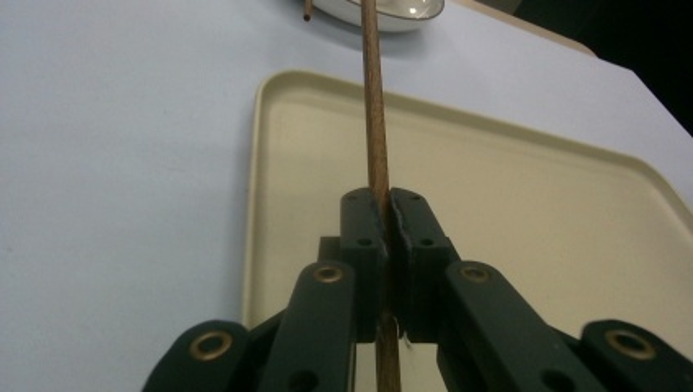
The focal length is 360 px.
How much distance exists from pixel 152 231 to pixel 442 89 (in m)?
0.248

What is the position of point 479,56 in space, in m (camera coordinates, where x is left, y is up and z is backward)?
(-0.139, 0.147, -0.369)

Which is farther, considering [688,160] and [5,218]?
[688,160]

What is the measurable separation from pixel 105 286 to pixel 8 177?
2.38 inches

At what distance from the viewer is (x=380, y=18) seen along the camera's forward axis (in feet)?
0.910

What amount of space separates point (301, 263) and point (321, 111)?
102 millimetres

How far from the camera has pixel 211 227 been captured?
0.504 feet

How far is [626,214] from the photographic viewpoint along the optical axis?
0.953ft

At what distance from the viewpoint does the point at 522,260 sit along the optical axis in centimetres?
21.2

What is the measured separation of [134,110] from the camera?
0.575 feet

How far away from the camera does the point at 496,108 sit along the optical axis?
0.317 m

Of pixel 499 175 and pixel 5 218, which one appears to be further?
pixel 499 175

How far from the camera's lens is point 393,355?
87 millimetres

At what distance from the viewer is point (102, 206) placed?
143 millimetres

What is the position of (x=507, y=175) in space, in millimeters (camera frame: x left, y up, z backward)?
(-116, 15, -255)

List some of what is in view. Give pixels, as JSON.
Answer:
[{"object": "chopstick", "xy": [375, 123]}]

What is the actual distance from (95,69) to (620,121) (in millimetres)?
507

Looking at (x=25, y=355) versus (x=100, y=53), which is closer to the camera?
(x=25, y=355)
